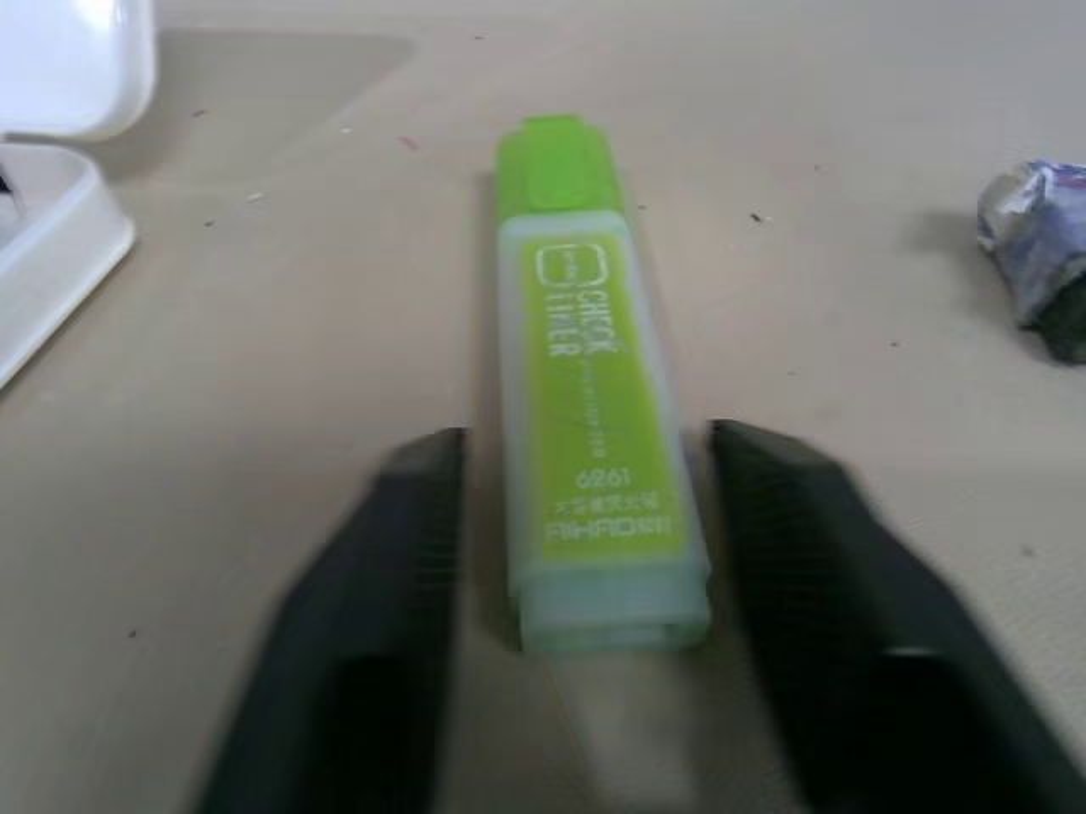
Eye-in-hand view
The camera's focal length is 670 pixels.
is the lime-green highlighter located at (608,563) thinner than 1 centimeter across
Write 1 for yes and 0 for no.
0
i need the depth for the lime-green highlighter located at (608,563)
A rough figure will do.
Roughly 0.08 meters
